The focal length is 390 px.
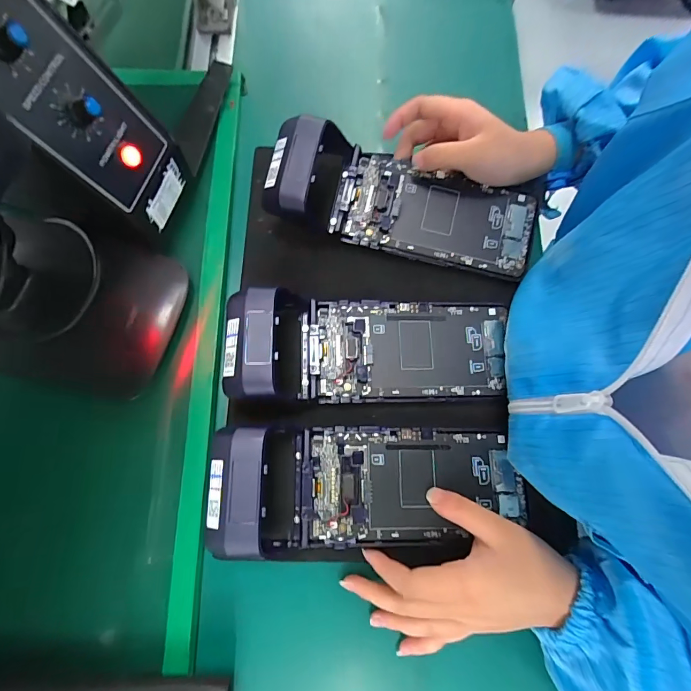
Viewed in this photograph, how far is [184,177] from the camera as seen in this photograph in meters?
0.317

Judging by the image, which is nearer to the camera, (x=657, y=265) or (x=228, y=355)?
(x=657, y=265)

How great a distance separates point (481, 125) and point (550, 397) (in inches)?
8.31

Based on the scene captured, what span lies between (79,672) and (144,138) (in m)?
0.343

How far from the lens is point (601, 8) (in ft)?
5.403

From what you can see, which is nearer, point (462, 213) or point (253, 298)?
point (253, 298)

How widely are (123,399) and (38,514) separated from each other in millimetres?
92

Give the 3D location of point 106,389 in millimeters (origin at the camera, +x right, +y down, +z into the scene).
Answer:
(-181, 34, 294)

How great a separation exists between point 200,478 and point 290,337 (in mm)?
131

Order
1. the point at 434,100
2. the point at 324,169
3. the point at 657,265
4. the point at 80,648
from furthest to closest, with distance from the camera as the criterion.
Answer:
the point at 324,169 > the point at 434,100 > the point at 80,648 > the point at 657,265

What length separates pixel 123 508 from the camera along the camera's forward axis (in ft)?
0.925

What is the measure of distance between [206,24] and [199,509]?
472 mm

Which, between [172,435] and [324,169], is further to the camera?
[324,169]

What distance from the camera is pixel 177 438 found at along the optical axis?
30.8 cm

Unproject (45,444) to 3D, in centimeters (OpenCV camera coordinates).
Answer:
(-21.6, 7.1, 27.9)

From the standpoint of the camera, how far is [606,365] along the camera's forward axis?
210mm

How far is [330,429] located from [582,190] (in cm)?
25.1

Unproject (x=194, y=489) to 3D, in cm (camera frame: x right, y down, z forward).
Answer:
(-11.6, 11.1, 30.0)

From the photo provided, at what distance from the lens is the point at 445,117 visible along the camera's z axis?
0.311 metres

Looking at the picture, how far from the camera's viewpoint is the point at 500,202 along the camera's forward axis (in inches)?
13.20

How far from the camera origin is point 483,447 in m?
0.291

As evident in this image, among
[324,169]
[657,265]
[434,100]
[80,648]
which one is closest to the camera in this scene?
[657,265]

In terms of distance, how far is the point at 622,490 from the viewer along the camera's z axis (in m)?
0.193
